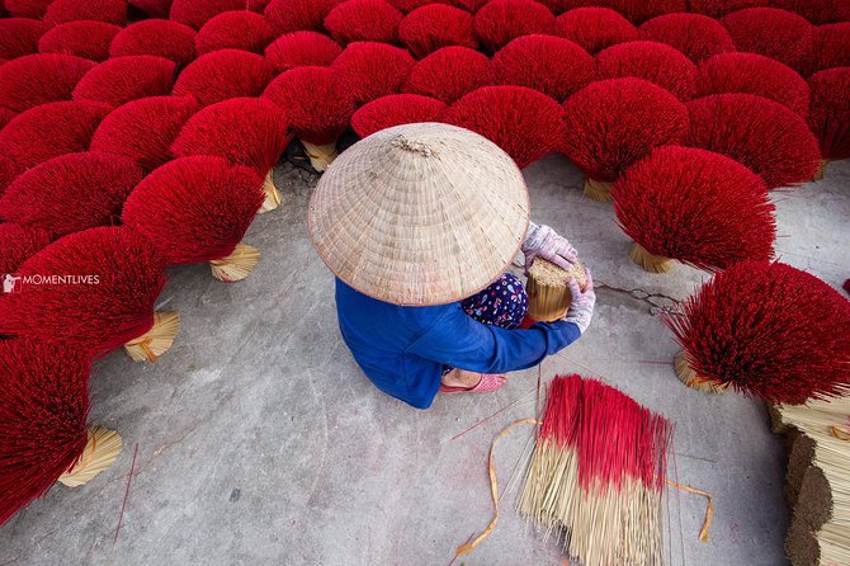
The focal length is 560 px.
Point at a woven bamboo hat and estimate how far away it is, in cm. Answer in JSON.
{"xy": [419, 215], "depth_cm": 99.8}
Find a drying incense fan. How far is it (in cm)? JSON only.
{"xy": [240, 137], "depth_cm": 175.2}
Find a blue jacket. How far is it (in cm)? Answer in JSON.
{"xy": [435, 343], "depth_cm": 113.6}
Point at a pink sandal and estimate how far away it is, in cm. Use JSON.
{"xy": [481, 386], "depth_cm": 155.8}
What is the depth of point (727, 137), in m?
1.622
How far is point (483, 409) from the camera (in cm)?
155.3
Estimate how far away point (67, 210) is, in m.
1.613
